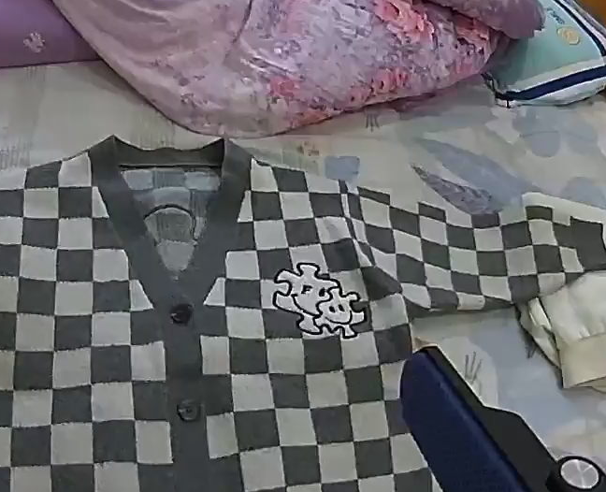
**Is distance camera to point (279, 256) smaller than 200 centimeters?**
yes

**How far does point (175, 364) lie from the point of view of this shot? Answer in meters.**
0.609 meters

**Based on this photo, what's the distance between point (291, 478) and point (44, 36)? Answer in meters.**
0.760 meters

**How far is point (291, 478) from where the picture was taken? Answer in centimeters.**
57.0 centimeters

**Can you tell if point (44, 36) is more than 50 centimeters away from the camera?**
yes

